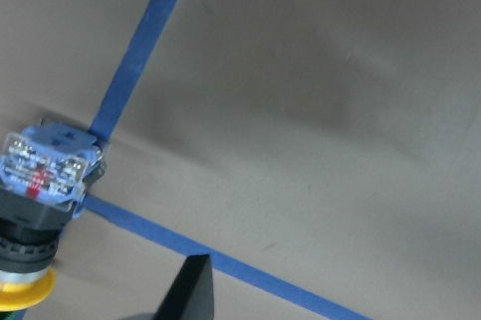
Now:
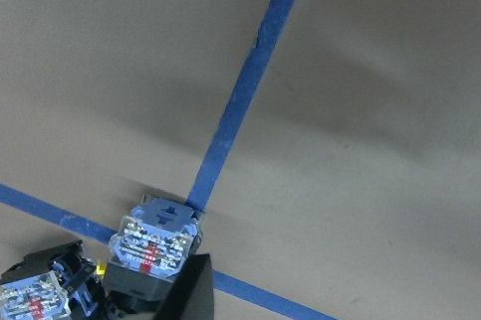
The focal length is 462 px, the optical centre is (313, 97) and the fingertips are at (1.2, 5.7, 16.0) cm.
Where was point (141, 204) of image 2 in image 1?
[36, 126]
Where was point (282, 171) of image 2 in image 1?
[197, 102]
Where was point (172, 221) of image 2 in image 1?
[68, 145]
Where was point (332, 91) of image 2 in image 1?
[255, 19]
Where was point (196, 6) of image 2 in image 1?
out of view
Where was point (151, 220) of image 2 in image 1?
[43, 140]
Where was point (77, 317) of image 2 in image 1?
out of view
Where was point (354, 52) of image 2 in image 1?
out of view
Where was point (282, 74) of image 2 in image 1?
out of view
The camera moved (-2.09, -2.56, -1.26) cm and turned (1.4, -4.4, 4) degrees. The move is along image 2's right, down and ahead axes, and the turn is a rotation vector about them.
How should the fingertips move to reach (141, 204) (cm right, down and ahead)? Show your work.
Same point in image 1: (36, 126)
Lens distortion: small
Corrected for the turn = (36, 126) rotated by (-1.4, 4.4, -4) degrees = (85, 153)
Shift in x = 85 - 141 = -56 px
Pixels from centre = 85 - 313 = -228 px
Depth = (focal length * move right - pixels from centre * move ahead) / shift = (462 * (-2.09) - (-228) * (-1.26)) / (-56) = (-965.58 - 287.28) / (-56) = -1252.86 / (-56) = 22.4 cm
Right of the camera = (x - centre x) * depth / focal length = (141 - 313) * 22.4 / 462 = -8.3 cm
Down from the camera = (y - centre y) * depth / focal length = (204 - 97) * 22.4 / 462 = 5.2 cm
Offset = (right, down, depth) - fingertips = (-8.3, 5.2, 22.4) - (1.2, 5.7, 16.0) = (-9.5, -0.5, 6.4) cm
Is that point where the fingertips would close? no
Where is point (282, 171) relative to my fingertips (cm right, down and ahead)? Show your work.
Same point in image 1: (197, 102)
Lens distortion: small
Corrected for the turn = (197, 102) rotated by (-1.4, 4.4, -4) degrees = (235, 120)
Shift in y = 120 - 171 = -51 px
Pixels from centre = 120 - 97 = 23 px
Depth = (focal length * move down - pixels from centre * move ahead) / shift = (462 * (-2.56) - 23 * (-1.26)) / (-51) = (-1182.72 - (-28.98)) / (-51) = -1153.74 / (-51) = 22.6 cm
Right of the camera = (x - centre x) * depth / focal length = (282 - 313) * 22.6 / 462 = -1.5 cm
Down from the camera = (y - centre y) * depth / focal length = (171 - 97) * 22.6 / 462 = 3.6 cm
Offset = (right, down, depth) - fingertips = (-1.5, 3.6, 22.6) - (1.2, 5.7, 16.0) = (-2.7, -2.1, 6.6) cm
Is that point where the fingertips would close? no
